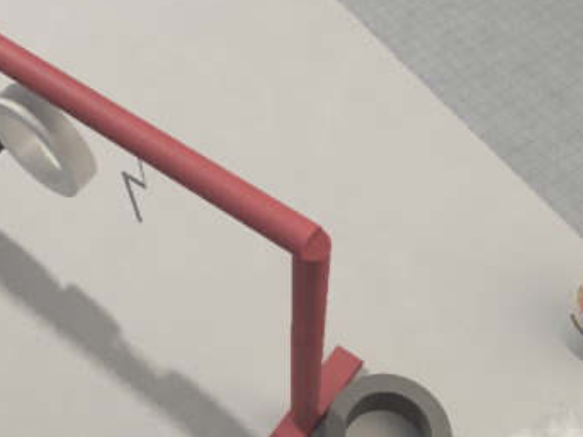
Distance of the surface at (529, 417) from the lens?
881 mm
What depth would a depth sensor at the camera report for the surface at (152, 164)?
625 mm
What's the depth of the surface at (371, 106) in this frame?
1080 mm
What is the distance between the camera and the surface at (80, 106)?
641 mm
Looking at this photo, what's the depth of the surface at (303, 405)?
806 mm
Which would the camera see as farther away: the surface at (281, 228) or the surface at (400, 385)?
the surface at (400, 385)
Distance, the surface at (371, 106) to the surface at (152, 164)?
503 mm
